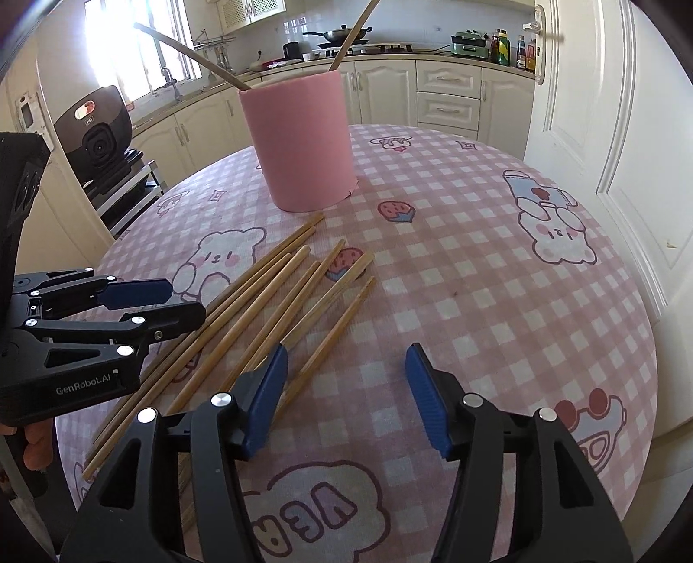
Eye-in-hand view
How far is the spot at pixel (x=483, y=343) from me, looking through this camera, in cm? 12.1 cm
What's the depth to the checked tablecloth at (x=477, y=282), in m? 0.146 m
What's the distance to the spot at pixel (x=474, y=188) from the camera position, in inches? 8.3 in
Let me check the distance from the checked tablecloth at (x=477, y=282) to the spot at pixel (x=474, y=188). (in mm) 112 mm
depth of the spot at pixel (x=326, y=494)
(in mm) 86 mm
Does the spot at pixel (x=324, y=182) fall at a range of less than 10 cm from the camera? no
